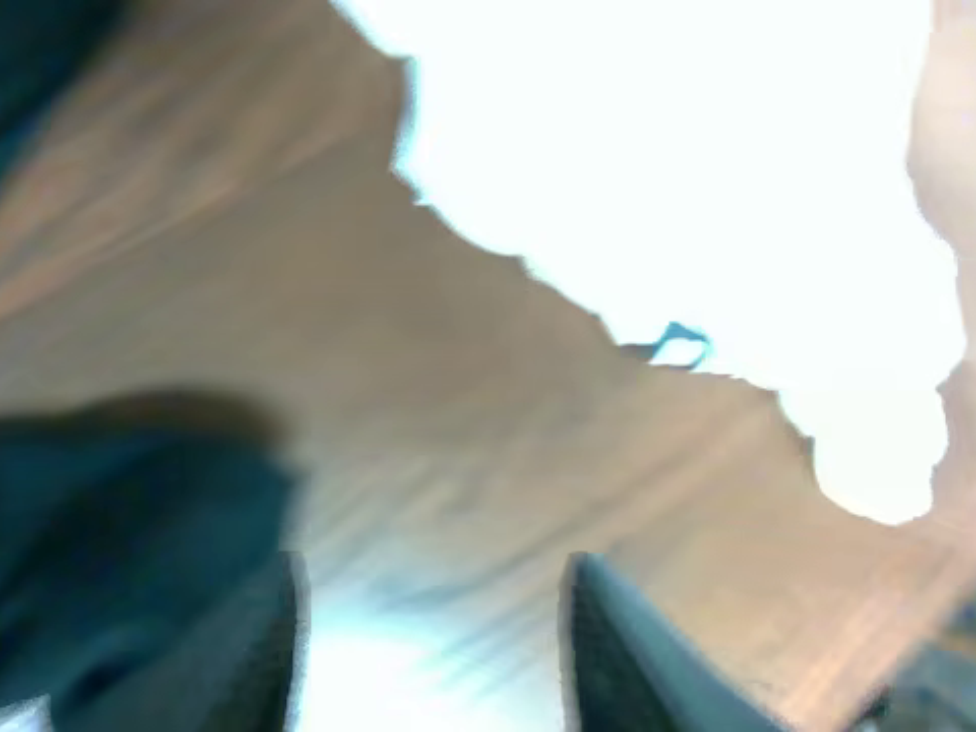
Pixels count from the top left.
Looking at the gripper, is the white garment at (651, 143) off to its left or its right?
Right.
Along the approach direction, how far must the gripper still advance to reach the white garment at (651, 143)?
29 cm.
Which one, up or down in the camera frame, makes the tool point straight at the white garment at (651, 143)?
Up.
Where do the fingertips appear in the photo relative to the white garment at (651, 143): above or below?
Below.
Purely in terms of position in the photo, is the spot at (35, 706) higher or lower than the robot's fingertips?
Lower.
